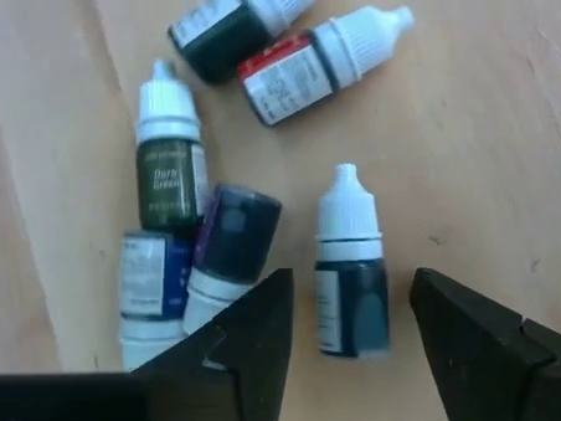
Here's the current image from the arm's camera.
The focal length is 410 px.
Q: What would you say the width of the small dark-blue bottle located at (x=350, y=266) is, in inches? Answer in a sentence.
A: The true width of the small dark-blue bottle located at (x=350, y=266) is 0.6 in.
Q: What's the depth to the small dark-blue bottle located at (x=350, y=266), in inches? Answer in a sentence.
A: The small dark-blue bottle located at (x=350, y=266) has a depth from the camera of 3.6 in.
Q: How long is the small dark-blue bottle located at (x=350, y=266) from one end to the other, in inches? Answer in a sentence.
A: Measured end to end, the small dark-blue bottle located at (x=350, y=266) is approximately 1.8 in.
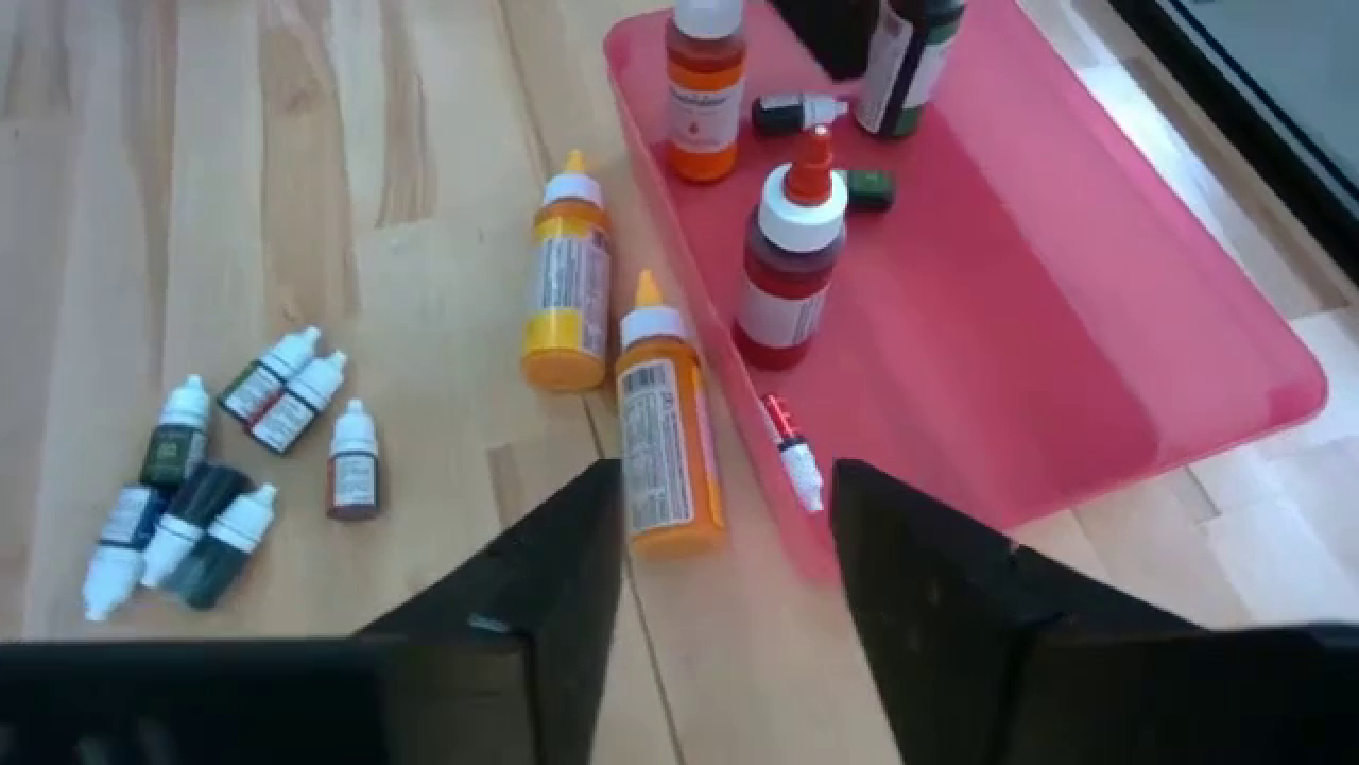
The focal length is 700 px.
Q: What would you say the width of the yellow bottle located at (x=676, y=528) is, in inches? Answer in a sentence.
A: The true width of the yellow bottle located at (x=676, y=528) is 1.2 in.
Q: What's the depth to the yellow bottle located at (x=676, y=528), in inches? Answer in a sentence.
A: The yellow bottle located at (x=676, y=528) has a depth from the camera of 9.3 in.
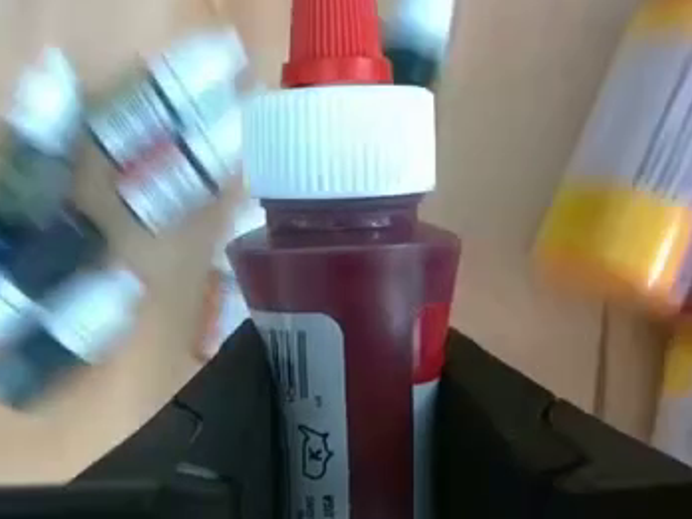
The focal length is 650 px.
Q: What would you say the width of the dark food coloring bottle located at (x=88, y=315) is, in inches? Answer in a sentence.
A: The true width of the dark food coloring bottle located at (x=88, y=315) is 0.7 in.
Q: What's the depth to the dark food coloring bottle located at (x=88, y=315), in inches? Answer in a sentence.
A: The dark food coloring bottle located at (x=88, y=315) has a depth from the camera of 6.8 in.
